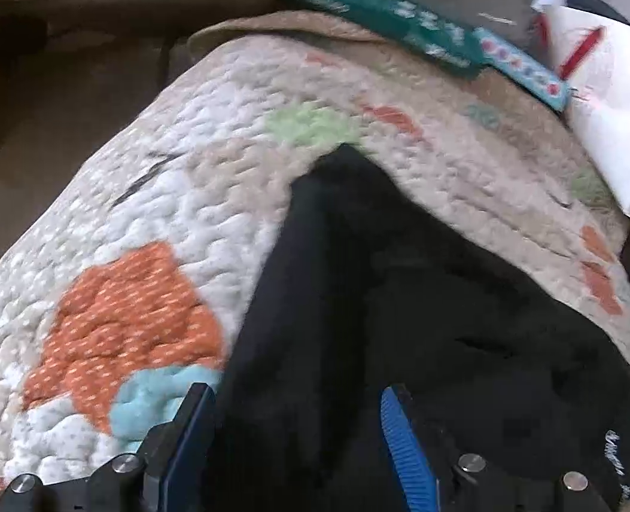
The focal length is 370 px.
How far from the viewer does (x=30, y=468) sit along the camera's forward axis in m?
0.090

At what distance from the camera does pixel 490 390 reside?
160mm

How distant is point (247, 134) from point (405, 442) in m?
0.233

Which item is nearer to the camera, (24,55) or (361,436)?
(361,436)

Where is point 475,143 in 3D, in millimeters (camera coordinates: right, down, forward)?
(209, -150, 436)

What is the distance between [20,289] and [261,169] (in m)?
0.165

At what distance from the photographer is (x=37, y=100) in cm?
69.6

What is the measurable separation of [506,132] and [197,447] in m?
0.632

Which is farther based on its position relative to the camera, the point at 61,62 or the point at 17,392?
the point at 61,62

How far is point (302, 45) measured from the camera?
1.446 feet

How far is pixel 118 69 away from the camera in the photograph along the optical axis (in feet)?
2.905

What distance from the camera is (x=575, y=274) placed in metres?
0.352

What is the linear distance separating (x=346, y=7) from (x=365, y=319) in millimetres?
495

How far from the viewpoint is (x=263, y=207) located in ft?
0.701

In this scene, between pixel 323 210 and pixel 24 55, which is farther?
pixel 24 55

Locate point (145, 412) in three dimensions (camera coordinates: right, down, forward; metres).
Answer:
(-0.066, 0.059, 0.123)

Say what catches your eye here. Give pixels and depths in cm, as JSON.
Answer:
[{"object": "quilted blanket", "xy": [158, 204], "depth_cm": 19.5}, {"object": "black pants", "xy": [410, 323], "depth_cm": 17.3}, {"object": "teal box", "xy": [392, 17], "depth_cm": 45.8}]

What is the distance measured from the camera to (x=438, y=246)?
0.663 feet
